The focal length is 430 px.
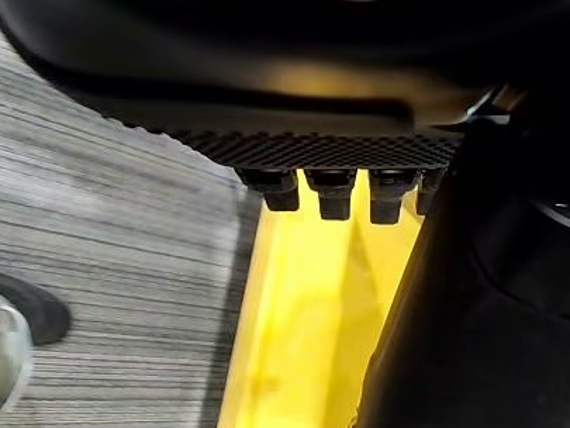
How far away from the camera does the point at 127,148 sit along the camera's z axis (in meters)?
0.600

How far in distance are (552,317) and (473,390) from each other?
0.063 ft

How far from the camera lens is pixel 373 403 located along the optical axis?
0.081 meters

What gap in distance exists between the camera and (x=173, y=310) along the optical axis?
2.010ft

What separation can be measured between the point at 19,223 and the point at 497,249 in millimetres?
587

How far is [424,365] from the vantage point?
70 millimetres

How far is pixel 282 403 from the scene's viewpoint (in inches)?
17.24

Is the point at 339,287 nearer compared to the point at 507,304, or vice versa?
the point at 507,304

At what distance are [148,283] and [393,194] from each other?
1.702ft

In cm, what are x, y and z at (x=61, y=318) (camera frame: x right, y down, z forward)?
(-25.5, 12.5, 54.8)

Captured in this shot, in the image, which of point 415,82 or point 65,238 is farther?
point 65,238

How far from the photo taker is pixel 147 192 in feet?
1.989

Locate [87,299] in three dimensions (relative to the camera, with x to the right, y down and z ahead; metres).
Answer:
(-0.235, 0.107, 0.570)

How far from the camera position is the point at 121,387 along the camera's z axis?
57.9cm

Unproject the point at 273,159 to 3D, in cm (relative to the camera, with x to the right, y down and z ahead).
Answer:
(-0.2, -1.1, 8.9)

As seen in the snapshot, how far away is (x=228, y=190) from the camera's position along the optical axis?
2.145ft

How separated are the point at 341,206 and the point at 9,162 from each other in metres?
0.498

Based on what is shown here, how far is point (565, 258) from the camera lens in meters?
0.054

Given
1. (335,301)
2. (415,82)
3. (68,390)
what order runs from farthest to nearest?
(68,390) > (335,301) > (415,82)

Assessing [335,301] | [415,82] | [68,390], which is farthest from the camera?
[68,390]

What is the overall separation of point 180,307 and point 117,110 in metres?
0.580

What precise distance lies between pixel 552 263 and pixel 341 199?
0.115m
